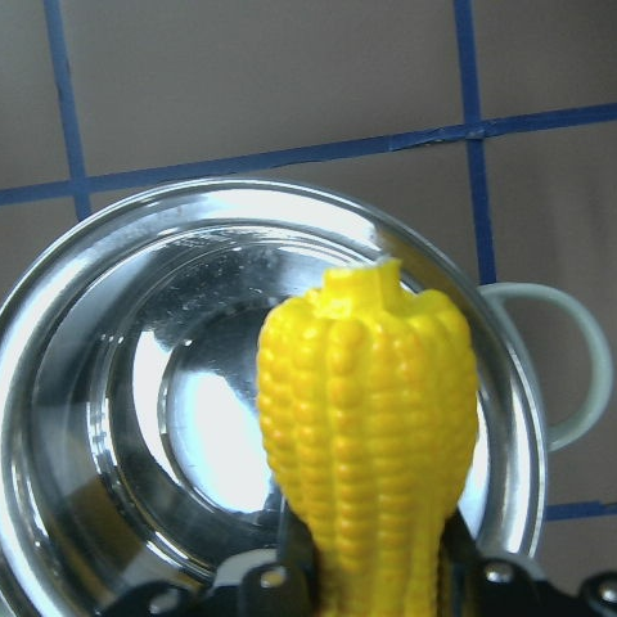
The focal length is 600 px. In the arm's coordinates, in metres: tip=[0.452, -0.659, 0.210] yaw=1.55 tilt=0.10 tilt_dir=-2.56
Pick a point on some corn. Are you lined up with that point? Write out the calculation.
Corn: at (368, 382)
Spot straight below the gripper: (368, 525)
Gap right in the image ≈ 0.000 m
Gap up in the image ≈ 0.043 m
Image right, in the arm's axes = (cos(yaw), sin(yaw)) = (cos(1.55), sin(1.55)) = (0.021, 1.000)
Image up, in the arm's axes = (-sin(yaw), cos(yaw)) = (-1.000, 0.021)
Move = gap right · image right + gap up · image up = 0.000 · (0.021, 1.000) + 0.043 · (-1.000, 0.021) = (-0.043, 0.001) m
New position = tip + move = (0.452, -0.659) + (-0.043, 0.001) = (0.409, -0.658) m
Length of the move = √((-0.043)² + 0.001²) = 0.043 m
Lined up (within 0.02 m)? 0.043 ≥ 0.02, so no
